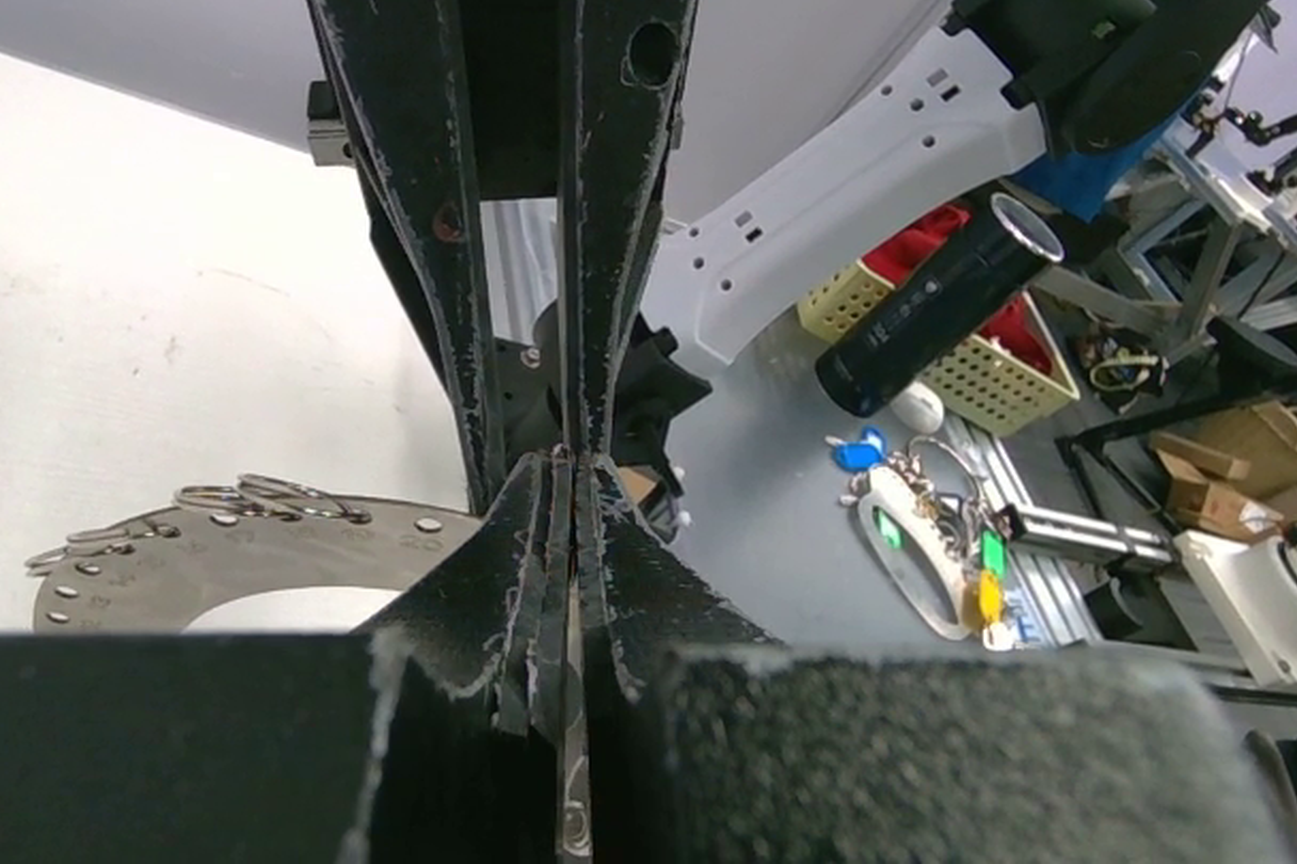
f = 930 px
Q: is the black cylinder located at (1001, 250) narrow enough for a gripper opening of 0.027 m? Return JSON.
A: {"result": false}
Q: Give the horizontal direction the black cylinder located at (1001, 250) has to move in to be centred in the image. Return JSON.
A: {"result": "left"}
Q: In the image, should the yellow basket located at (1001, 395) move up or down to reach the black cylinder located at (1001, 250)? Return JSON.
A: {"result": "up"}
